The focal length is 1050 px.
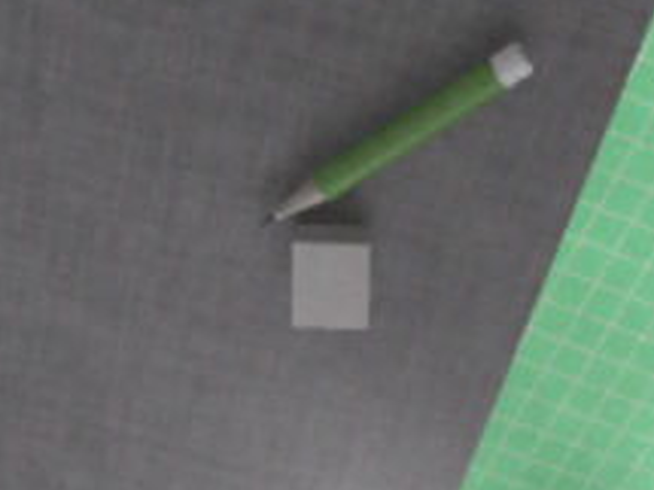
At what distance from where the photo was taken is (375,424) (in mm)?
422

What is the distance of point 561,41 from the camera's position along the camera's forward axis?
0.348 meters

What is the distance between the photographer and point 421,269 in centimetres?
39.0

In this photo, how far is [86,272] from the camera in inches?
15.65

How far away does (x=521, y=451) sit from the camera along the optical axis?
42.8cm

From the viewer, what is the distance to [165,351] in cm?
41.2

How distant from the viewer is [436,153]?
1.209 ft

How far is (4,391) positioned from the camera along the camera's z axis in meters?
0.424
